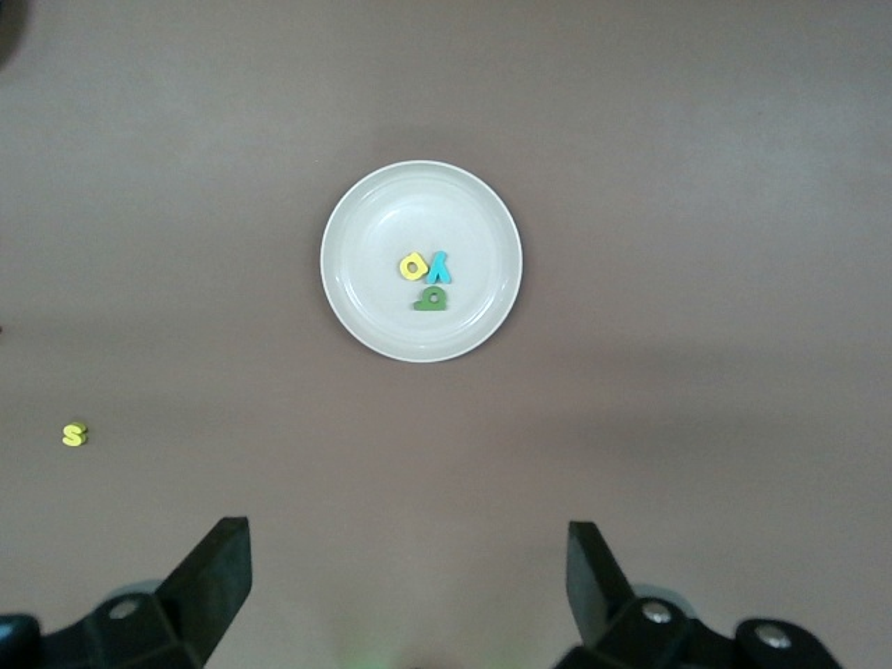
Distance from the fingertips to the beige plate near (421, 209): 417 millimetres.
